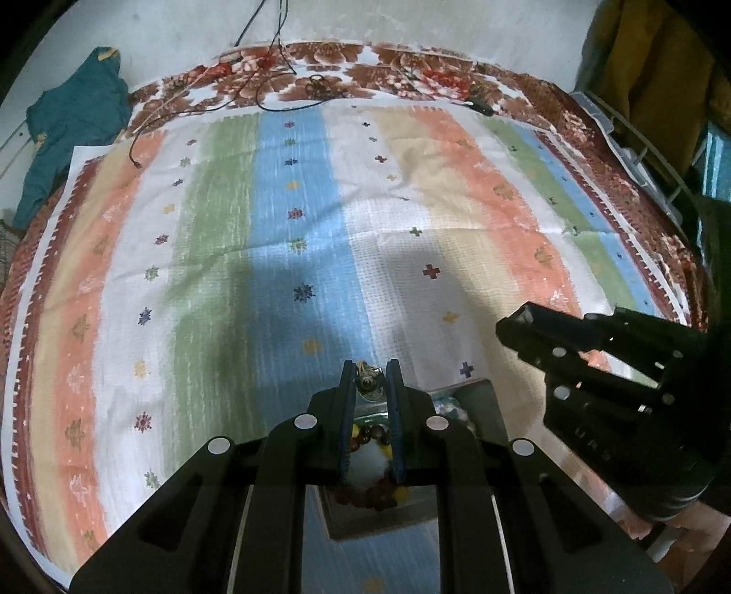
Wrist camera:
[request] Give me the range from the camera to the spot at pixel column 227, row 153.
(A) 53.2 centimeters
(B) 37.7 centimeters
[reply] B
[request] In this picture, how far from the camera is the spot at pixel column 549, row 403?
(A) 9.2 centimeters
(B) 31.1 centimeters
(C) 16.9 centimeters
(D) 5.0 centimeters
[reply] A
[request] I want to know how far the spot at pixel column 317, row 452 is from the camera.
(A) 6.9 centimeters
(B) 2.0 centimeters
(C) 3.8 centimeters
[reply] A
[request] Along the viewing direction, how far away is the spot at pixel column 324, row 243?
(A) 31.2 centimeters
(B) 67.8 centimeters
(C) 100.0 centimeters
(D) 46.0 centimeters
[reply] A
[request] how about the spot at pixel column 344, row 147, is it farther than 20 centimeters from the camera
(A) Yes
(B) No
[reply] A
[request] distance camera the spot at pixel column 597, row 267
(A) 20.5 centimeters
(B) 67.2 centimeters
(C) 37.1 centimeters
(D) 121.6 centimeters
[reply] C
